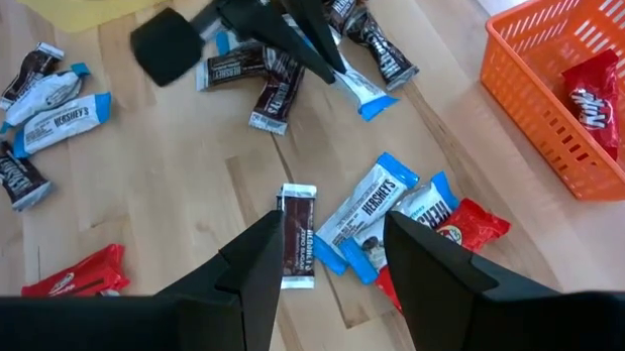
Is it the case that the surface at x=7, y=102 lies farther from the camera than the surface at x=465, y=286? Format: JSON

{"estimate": true}

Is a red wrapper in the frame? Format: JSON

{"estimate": true}

